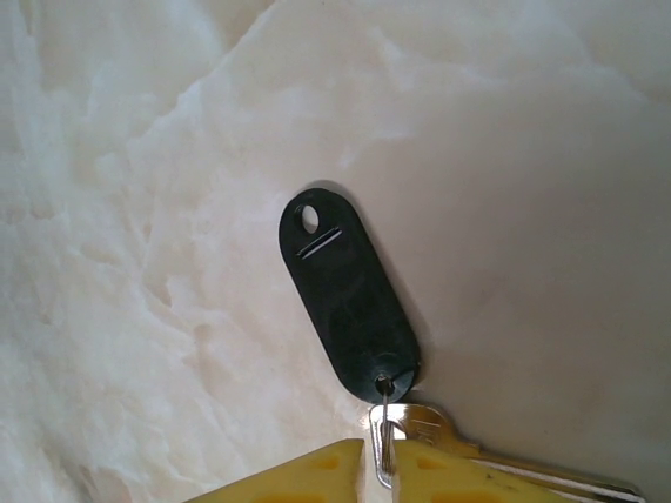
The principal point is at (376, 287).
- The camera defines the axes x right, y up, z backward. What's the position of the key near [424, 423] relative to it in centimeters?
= (1.0, -2.8, -9.5)
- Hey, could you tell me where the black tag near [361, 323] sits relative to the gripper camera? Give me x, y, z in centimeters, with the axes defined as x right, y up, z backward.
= (-0.3, -0.8, -9.8)
